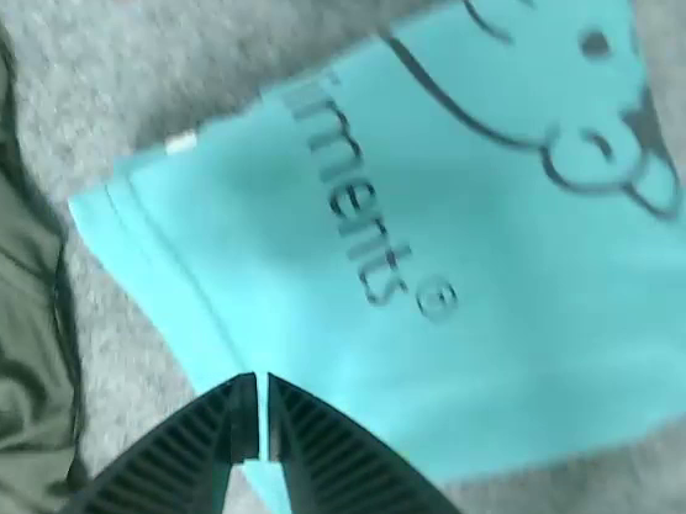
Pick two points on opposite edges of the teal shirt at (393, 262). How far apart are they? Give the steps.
True size ~ 13.2 cm
Opposite edges: (337, 59), (453, 478)
Size in pixels = sqrt((453 - 337)**2 + (478 - 59)**2) = 435 px
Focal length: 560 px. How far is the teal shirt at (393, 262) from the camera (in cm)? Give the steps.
Distance = focal length * true size / size in pixels = 560 * 13.2 / 435 = 17.0 cm
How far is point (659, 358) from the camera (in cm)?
16.3
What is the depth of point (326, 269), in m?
0.17
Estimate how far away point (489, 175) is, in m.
0.16
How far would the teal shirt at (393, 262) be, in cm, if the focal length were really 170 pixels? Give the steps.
Distance = focal length * true size / size in pixels = 170 * 13.2 / 435 = 5.2 cm
